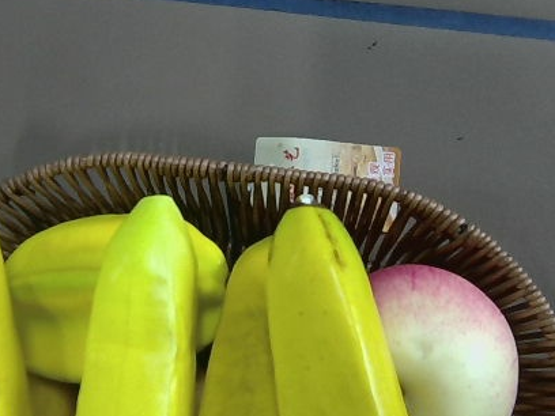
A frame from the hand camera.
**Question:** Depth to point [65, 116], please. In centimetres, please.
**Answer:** 34.1

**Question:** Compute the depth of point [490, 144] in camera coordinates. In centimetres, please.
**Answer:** 30.5

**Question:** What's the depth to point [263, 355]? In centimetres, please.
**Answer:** 22.2

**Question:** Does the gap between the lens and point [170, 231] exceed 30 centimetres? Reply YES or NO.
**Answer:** NO

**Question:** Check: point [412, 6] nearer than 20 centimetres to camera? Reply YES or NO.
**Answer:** NO

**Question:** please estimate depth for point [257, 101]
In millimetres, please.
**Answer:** 325

